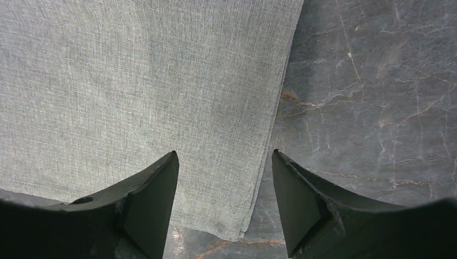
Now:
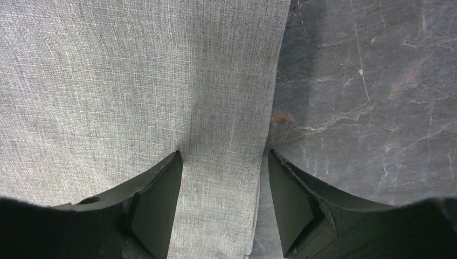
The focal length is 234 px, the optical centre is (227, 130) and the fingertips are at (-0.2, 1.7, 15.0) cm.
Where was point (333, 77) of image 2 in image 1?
[327, 60]
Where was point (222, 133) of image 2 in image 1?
[238, 105]
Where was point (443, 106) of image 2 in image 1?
[426, 84]
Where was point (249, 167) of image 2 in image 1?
[256, 140]
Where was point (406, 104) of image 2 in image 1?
[392, 82]
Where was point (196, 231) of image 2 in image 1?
[203, 198]
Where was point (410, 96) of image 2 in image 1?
[395, 75]
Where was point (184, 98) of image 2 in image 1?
[213, 73]
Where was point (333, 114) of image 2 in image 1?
[330, 91]
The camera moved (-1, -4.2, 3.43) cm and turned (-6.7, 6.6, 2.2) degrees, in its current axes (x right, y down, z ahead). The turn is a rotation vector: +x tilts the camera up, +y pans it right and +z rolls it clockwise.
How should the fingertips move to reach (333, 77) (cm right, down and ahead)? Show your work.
Same point in image 1: (327, 60)
Lens distortion: small
With the camera's turn undone = (327, 60) rotated by (6.7, -6.6, -2.2) degrees = (297, 29)
Parallax in y = 29 - 77 = -48 px
Pixels from centre = 29 - 130 = -101 px
Depth = (focal length * move down - pixels from centre * move ahead) / parallax = (234 * (-4.2) - (-101) * 3.43) / (-48) = (-982.8 - (-346.43)) / (-48) = -636.37 / (-48) = 13.3 cm
Right of the camera = (x - centre x) * depth / focal length = (333 - 227) * 13.3 / 234 = 6.0 cm
Down from the camera = (y - centre y) * depth / focal length = (77 - 130) * 13.3 / 234 = -3.0 cm
Offset = (right, down, depth) - fingertips = (6.0, -3.0, 13.3) - (-0.2, 1.7, 15.0) = (6.2, -4.7, -1.7) cm
Between the fingers? no
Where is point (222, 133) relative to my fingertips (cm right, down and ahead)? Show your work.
Same point in image 1: (238, 105)
Lens distortion: small
With the camera's turn undone = (238, 105) rotated by (6.7, -6.6, -2.2) degrees = (209, 77)
Parallax in y = 77 - 133 = -56 px
Pixels from centre = 77 - 130 = -53 px
Depth = (focal length * move down - pixels from centre * move ahead) / parallax = (234 * (-4.2) - (-53) * 3.43) / (-56) = (-982.8 - (-181.79)) / (-56) = -801.01 / (-56) = 14.3 cm
Right of the camera = (x - centre x) * depth / focal length = (222 - 227) * 14.3 / 234 = -0.3 cm
Down from the camera = (y - centre y) * depth / focal length = (133 - 130) * 14.3 / 234 = 0.2 cm
Offset = (right, down, depth) - fingertips = (-0.3, 0.2, 14.3) - (-0.2, 1.7, 15.0) = (-0.1, -1.5, -0.7) cm
Between the fingers? maybe
